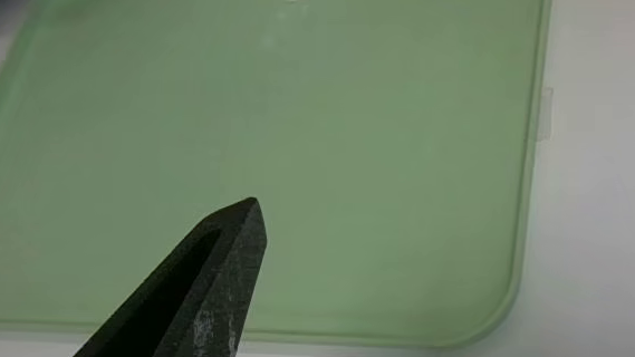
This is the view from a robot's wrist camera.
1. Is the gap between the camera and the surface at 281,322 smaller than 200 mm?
No.
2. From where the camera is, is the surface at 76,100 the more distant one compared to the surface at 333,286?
Yes.
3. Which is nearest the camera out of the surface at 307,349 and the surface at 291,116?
surface at 307,349
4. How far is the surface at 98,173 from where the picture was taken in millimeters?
472
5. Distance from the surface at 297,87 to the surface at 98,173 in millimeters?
134
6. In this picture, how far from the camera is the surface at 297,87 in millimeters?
430
